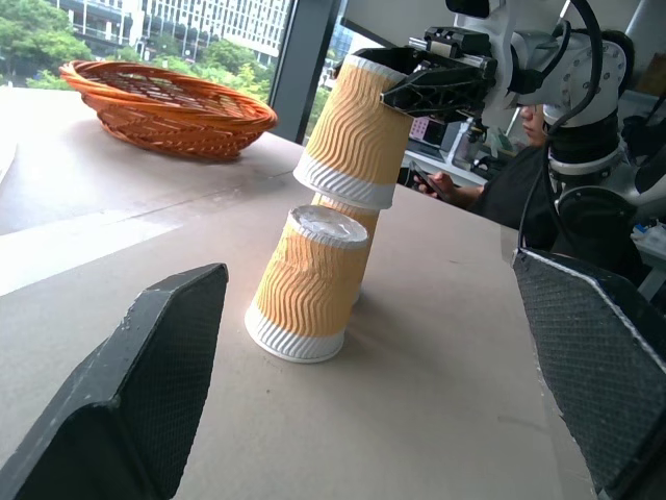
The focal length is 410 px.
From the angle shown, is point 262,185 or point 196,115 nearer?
point 196,115

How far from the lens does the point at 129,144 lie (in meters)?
0.515

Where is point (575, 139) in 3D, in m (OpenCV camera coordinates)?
(0.224, -0.104, 0.375)

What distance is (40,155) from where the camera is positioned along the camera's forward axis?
0.409m

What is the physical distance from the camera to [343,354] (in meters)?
0.280

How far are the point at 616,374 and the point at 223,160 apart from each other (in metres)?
0.566

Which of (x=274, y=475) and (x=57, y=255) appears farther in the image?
(x=57, y=255)

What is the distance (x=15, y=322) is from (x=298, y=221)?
0.160 metres

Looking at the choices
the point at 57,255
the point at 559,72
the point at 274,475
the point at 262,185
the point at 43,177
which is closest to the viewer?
the point at 274,475

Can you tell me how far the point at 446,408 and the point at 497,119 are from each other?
214 mm

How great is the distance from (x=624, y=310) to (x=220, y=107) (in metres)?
0.681

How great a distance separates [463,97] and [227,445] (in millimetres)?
253

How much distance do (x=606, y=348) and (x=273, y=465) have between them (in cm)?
16.3

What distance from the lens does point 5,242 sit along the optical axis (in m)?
0.272

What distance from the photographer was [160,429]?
0.065 meters

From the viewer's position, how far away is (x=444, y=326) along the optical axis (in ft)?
1.181

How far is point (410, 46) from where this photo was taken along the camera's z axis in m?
0.301

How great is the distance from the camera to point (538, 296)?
0.090 meters

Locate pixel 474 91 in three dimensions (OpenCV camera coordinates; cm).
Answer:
(9.5, -10.9, 27.7)

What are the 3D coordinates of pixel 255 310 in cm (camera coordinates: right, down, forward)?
(-5.1, 3.9, 27.0)

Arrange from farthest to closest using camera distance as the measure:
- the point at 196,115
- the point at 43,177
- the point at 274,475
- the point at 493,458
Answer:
the point at 196,115 → the point at 43,177 → the point at 493,458 → the point at 274,475

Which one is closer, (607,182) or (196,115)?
(607,182)

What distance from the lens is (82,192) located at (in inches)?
14.61
